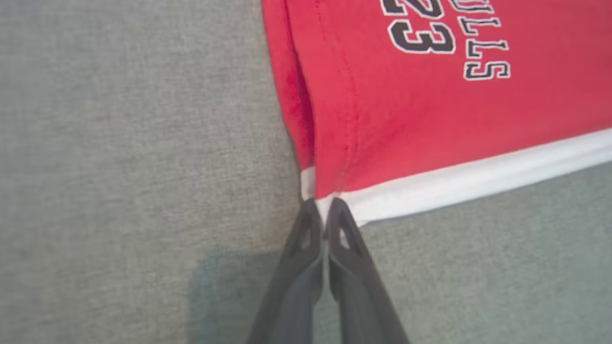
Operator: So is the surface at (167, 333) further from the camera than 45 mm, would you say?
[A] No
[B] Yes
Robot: [B] Yes
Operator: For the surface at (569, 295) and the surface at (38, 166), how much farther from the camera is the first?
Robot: 26 mm
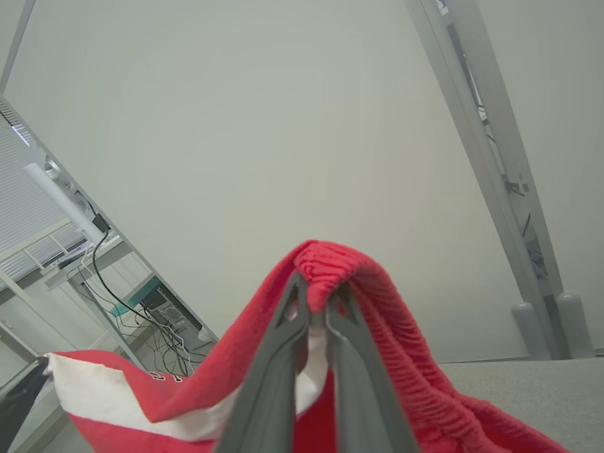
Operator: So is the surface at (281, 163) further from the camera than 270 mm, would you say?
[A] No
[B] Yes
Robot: [B] Yes
